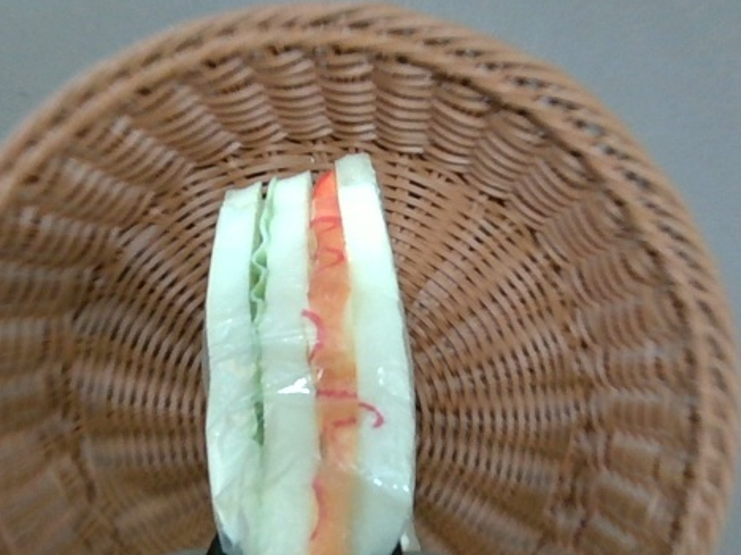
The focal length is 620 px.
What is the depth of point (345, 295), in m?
0.157
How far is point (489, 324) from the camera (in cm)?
24.9
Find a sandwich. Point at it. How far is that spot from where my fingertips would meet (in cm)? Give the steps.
Where the fingertips would meet: pixel (317, 524), depth ≈ 16.3 cm
Sandwich: pixel (313, 416), depth ≈ 14.4 cm
Forward = object depth - fingertip depth = 14.4 - 16.3 = -1.9 cm
Right of the fingertips ≈ 0.1 cm
Down from the fingertips ≈ -3.2 cm
Total distance = √(forward² + right² + down²) = √((-1.9)² + 0.1² + (-3.2)²) = 3.7 cm
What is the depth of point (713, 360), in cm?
21.0
